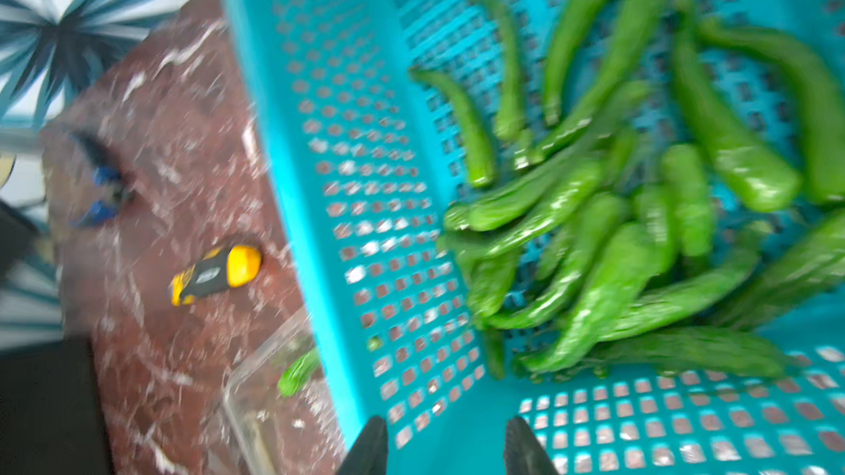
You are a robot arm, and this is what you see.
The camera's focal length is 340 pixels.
What lateral correction lines the TCP up with the teal basket at pixel x=807, y=458? Answer in cm. No need to be exact. Answer in a sentence.
The left/right gap between the gripper fingers and the teal basket at pixel x=807, y=458 measures 12 cm to the right.
Along the tool's pointing axis, how far past the tip is the small green pepper at pixel x=477, y=144? Answer in cm. No need to be exact. Answer in a sentence.
Only counting the approach direction, the small green pepper at pixel x=477, y=144 is forward of the fingertip plane by 15 cm.
Distance from the jaw tips to the teal basket at pixel x=807, y=458 along the approach axis? Answer in cm. No need to be exact. Answer in a sentence.
To be level with the teal basket at pixel x=807, y=458, the gripper must still advance 1 cm.
What vertical jog, in the tool frame, puts the fingertips in line with the small green pepper at pixel x=477, y=144? Answer in cm. No need to be exact. Answer in a sentence.
The up/down move of the end effector in its own frame that lines it up with the small green pepper at pixel x=477, y=144 is 4 cm up.
My camera shows the teal basket at pixel x=807, y=458; should I move up or down in this frame to point straight at it? Answer in a sentence.
For the fingers to point right at the teal basket at pixel x=807, y=458, the wrist-cam view says move down.
